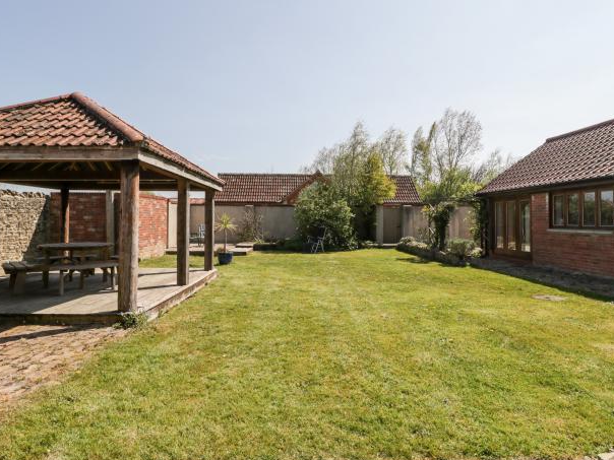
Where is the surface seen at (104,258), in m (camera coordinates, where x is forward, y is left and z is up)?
(8.56, 4.86, -0.68)

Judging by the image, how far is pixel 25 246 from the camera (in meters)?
11.1

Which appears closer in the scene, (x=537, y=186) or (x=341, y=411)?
(x=341, y=411)

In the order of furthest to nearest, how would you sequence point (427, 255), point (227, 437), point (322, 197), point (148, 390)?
point (322, 197) > point (427, 255) > point (148, 390) > point (227, 437)

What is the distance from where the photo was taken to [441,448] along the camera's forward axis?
272 cm

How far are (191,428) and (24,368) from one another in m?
2.42

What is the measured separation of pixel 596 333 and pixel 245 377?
202 inches

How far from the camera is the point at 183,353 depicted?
4490mm

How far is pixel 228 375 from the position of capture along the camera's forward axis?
3.89 metres

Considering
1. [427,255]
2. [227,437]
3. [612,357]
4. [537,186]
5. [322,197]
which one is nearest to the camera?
[227,437]

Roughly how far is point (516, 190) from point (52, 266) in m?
14.0

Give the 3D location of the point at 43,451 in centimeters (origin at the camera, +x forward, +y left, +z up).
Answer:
(259, 188, -158)

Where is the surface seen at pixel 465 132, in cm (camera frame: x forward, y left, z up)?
(3360, -1470, 911)

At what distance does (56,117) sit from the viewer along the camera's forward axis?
6.17 meters

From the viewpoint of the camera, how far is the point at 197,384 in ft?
12.0

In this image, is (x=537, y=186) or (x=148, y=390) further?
(x=537, y=186)

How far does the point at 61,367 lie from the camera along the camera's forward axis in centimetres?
400

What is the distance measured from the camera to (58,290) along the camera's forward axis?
731 cm

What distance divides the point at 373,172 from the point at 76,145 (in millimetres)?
17093

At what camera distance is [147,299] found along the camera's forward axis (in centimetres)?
656

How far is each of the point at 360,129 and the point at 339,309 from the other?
15.4 meters

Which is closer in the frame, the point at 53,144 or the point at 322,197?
the point at 53,144

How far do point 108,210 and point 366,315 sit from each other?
10399mm
